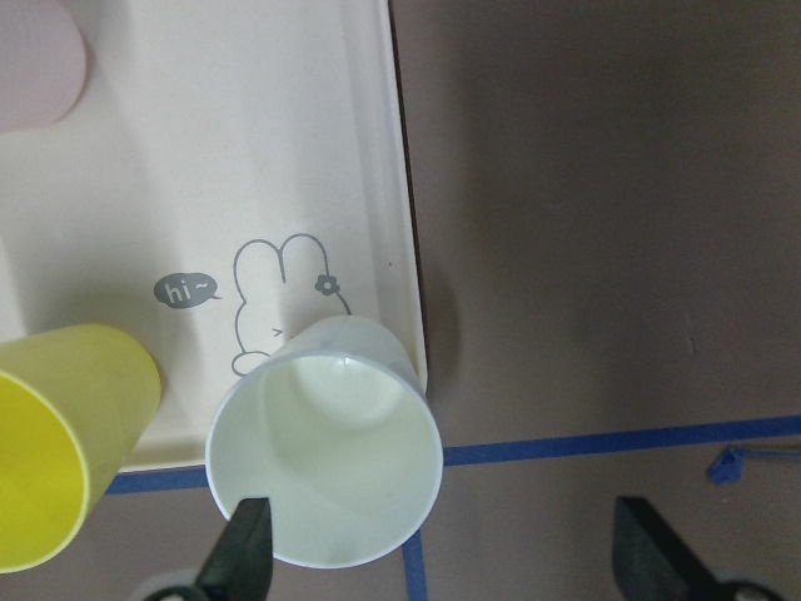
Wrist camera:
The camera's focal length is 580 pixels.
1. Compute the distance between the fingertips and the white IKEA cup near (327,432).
Around 12.0 cm.
